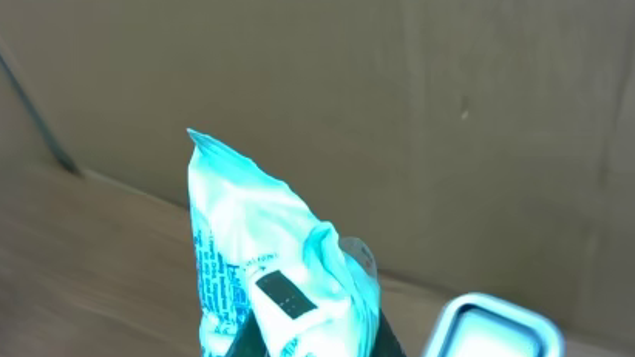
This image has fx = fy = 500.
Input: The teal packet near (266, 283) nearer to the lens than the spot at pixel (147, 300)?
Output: Yes
